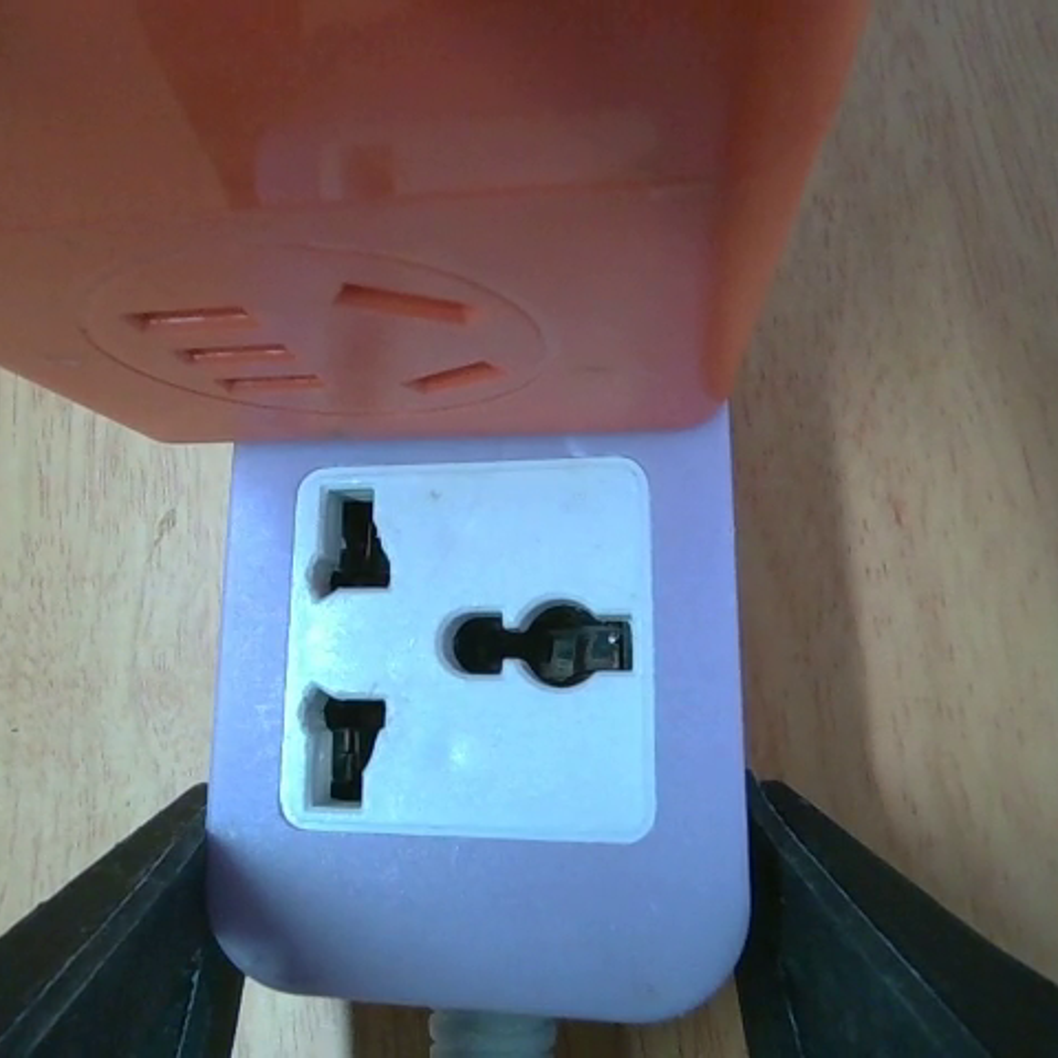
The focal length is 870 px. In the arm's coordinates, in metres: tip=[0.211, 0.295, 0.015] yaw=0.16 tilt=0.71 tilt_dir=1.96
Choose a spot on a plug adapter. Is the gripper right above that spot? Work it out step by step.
Plug adapter: at (477, 926)
Spot straight below the gripper: (486, 829)
Error right in the image ≈ 0.004 m
Error up in the image ≈ -0.006 m
Image right, in the arm's axes = (cos(yaw), sin(yaw)) = (cos(0.16), sin(0.16)) = (0.987, 0.159)
Image up, in the arm's axes = (-sin(yaw), cos(yaw)) = (-0.159, 0.987)
Move = error right · image right + error up · image up = 0.004 · (0.987, 0.159) + (-0.006) · (-0.159, 0.987) = (0.005, -0.005) m
New position = tip + move = (0.211, 0.295) + (0.005, -0.005) = (0.216, 0.290) m
Length of the move = √(0.005² + (-0.005)²) = 0.007 m
Lined up (within 0.02 m)? 0.007 < 0.02, so yes
